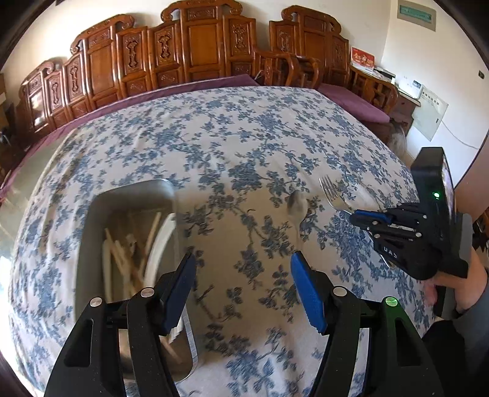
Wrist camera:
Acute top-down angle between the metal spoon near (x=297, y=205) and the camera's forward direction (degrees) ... 5
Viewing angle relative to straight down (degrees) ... 40
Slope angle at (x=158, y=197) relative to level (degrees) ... 85
